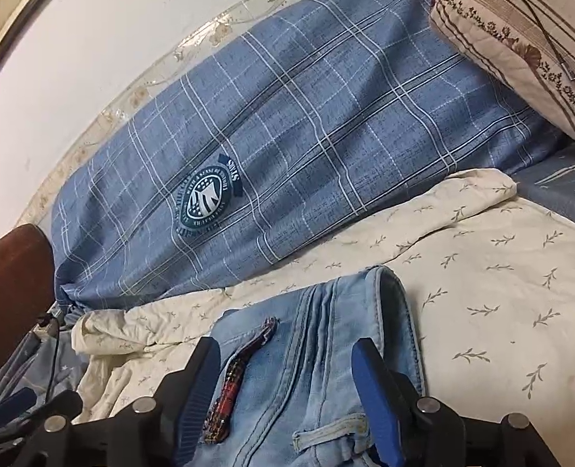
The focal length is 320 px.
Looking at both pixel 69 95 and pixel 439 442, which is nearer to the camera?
pixel 439 442

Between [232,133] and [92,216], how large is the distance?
389 mm

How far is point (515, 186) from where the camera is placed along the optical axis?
0.30 meters

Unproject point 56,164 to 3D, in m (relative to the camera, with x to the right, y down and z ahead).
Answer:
(-0.832, -0.270, 0.912)

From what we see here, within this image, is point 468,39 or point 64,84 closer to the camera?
point 468,39

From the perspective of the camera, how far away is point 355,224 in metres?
0.47

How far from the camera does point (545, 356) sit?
0.15 metres

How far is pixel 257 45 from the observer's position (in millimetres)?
528

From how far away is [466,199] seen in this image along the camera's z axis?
335 mm

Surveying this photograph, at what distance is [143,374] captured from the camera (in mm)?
485

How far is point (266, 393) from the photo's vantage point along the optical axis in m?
0.21

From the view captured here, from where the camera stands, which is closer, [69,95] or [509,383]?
[509,383]

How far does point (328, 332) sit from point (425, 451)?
0.605 ft

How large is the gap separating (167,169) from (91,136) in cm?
52.7

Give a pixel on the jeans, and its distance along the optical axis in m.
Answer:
(308,391), 0.208 m

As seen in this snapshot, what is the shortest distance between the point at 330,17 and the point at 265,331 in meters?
0.53

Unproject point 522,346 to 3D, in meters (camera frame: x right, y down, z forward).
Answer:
(0.170, 0.077, 0.172)

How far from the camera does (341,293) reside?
0.834 ft
